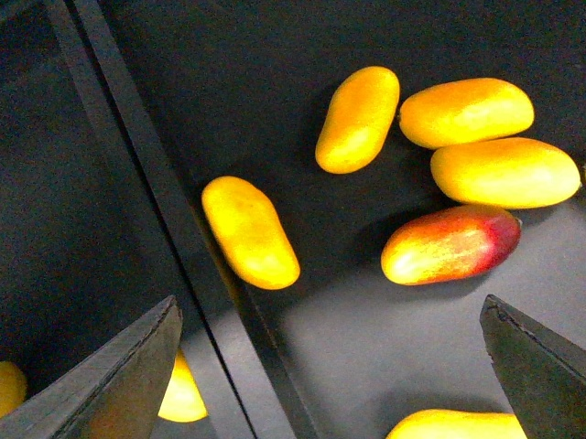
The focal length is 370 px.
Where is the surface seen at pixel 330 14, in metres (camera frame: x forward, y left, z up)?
(0.440, -0.044, 0.255)

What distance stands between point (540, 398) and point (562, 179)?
29.2 centimetres

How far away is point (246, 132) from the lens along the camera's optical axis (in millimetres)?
409

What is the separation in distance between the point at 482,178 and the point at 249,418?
0.273 meters

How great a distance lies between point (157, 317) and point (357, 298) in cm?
27.2

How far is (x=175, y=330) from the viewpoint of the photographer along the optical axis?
0.096 m

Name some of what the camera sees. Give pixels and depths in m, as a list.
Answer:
- red-and-orange mango (450, 243): 0.291 m
- black divider (157, 183): 0.343 m
- yellow mango (249, 231): 0.327 m

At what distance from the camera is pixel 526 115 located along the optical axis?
0.329 metres

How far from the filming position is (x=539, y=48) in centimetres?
38.3

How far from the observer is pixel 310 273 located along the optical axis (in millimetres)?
352

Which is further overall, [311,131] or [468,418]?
[311,131]

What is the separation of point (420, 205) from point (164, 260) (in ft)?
0.802

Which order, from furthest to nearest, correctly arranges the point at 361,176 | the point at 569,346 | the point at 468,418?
the point at 361,176, the point at 468,418, the point at 569,346

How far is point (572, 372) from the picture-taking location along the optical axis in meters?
0.068

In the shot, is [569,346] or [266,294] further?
[266,294]

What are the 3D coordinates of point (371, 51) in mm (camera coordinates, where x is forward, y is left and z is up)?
(415, -88, 197)

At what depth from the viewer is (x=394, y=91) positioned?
36.0 cm

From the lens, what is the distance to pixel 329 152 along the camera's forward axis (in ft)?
1.145
